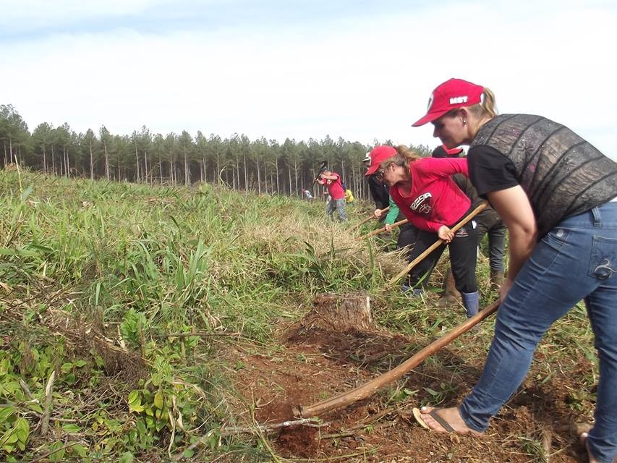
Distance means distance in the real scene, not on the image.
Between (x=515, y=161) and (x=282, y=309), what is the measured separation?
2533 mm

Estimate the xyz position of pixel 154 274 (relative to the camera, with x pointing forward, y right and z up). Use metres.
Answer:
(2.96, -0.97, -0.27)

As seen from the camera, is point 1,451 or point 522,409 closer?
point 1,451

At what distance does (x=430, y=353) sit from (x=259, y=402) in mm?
895

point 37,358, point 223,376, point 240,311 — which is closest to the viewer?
point 37,358

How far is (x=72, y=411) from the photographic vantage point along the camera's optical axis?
1.90 meters

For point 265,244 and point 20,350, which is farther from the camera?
point 265,244

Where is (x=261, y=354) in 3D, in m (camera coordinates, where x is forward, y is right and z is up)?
(3.01, -0.30, -0.78)

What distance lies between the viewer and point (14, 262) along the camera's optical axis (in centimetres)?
282

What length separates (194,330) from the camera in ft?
8.96

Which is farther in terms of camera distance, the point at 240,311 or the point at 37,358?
the point at 240,311

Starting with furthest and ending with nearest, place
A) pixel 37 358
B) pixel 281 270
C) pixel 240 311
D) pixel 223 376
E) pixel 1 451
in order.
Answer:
pixel 281 270 > pixel 240 311 > pixel 223 376 > pixel 37 358 > pixel 1 451

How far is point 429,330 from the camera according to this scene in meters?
3.52

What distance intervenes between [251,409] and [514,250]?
1.30m

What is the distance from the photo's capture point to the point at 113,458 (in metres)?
1.80

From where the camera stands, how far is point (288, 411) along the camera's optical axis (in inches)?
92.4

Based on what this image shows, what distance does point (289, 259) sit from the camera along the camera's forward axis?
448cm

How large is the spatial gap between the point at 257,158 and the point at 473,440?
44.3m

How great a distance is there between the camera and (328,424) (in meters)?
2.24

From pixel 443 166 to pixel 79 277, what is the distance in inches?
105

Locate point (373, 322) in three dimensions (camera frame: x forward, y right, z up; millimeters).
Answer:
(3613, 491, -687)

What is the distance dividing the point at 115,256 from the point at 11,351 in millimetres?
1144

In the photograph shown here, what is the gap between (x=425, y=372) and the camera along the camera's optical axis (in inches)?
105
